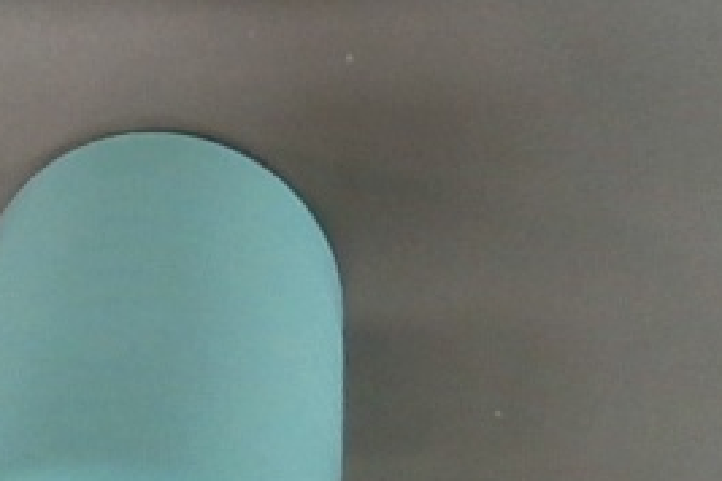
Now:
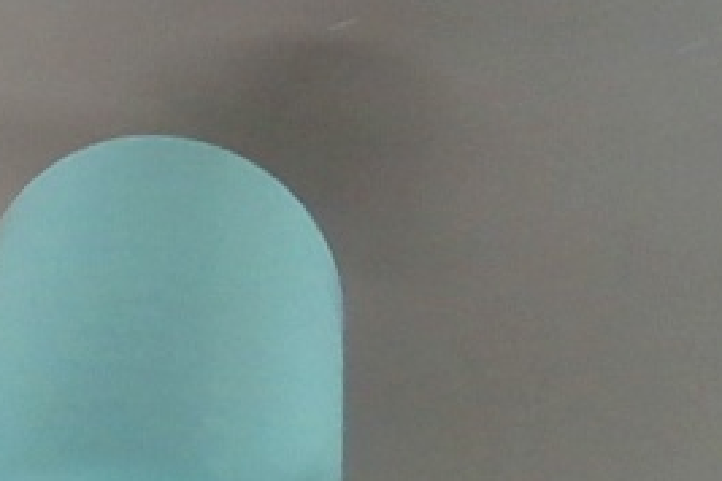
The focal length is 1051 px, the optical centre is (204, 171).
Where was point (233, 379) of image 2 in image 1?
moved
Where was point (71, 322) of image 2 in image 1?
moved
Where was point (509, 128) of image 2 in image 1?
out of view
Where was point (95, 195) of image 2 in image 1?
moved
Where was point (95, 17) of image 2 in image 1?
out of view
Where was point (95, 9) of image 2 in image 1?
out of view
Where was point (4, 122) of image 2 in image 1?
out of view
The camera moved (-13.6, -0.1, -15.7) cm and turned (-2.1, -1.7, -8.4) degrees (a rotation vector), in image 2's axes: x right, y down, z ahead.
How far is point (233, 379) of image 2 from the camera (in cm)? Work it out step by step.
Same point in image 1: it moved, so can't triangulate
Depth by eye ≈ 14.2 cm
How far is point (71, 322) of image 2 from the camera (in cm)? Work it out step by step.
Same point in image 1: it moved, so can't triangulate
Depth by eye ≈ 14.8 cm
